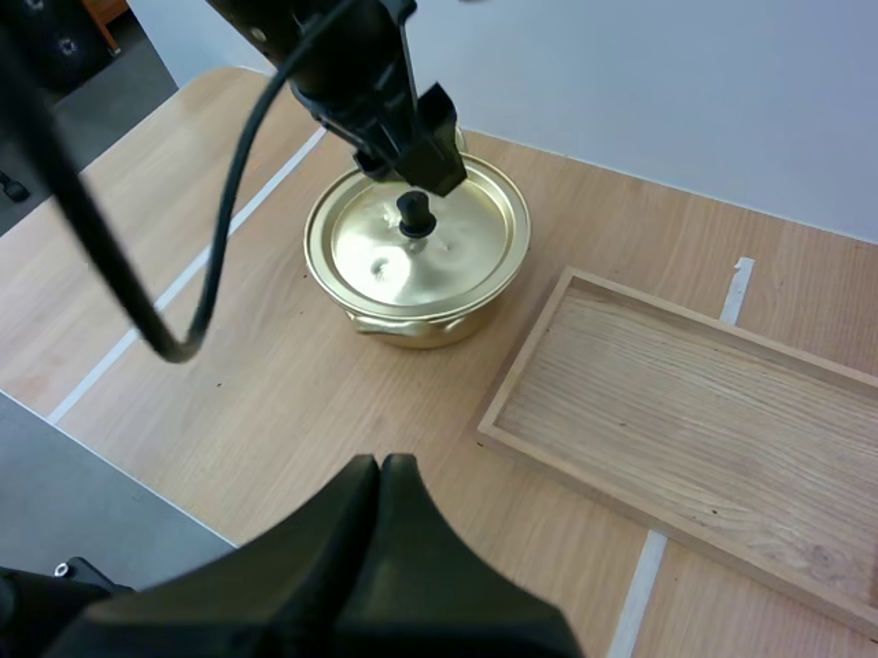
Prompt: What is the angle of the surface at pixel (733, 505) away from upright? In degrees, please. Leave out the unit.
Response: 89

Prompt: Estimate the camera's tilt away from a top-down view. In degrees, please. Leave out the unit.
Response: 33

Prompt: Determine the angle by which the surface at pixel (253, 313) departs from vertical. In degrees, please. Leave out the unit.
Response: 90

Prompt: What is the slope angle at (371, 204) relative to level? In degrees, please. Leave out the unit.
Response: 9

